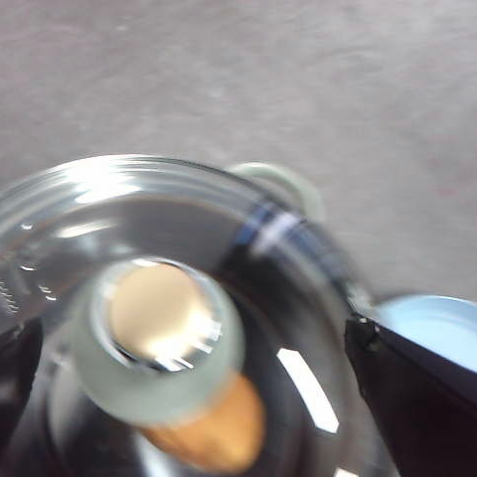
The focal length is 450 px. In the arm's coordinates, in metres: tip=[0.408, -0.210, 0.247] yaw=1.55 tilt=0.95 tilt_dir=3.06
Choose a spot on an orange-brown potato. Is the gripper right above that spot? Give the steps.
Orange-brown potato: at (213, 436)
Going straight down, the gripper lands at: (183, 391)
Error right in the image ≈ 0.020 m
Error up in the image ≈ -0.006 m
Image right, in the arm's axes = (cos(yaw), sin(yaw)) = (cos(1.55), sin(1.55)) = (0.021, 1.000)
Image up, in the arm's axes = (-sin(yaw), cos(yaw)) = (-1.000, 0.021)
Move = error right × image right + error up × image up = 0.020 × (0.021, 1.000) + (-0.006) × (-1.000, 0.021) = (0.006, 0.020) m
Target = tip + move = (0.408, -0.210) + (0.006, 0.020) = (0.414, -0.190) m
Distance to move = √(0.006² + 0.020²) = 0.021 m
Lined up (within 0.02 m)? 0.021 ≥ 0.02, so no
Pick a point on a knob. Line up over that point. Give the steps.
Knob: at (160, 334)
Going straight down, the gripper lands at: (183, 391)
Error right in the image ≈ -0.010 m
Error up in the image ≈ 0.014 m
Image right, in the arm's axes = (cos(yaw), sin(yaw)) = (cos(1.55), sin(1.55)) = (0.021, 1.000)
Image up, in the arm's axes = (-sin(yaw), cos(yaw)) = (-1.000, 0.021)
Move = error right × image right + error up × image up = -0.010 × (0.021, 1.000) + 0.014 × (-1.000, 0.021) = (-0.014, -0.010) m
Target = tip + move = (0.408, -0.210) + (-0.014, -0.010) = (0.394, -0.220) m
Distance to move = √((-0.014)² + (-0.010)²) = 0.017 m
Lined up already (within 0.02 m)? 0.017 < 0.02, so yes
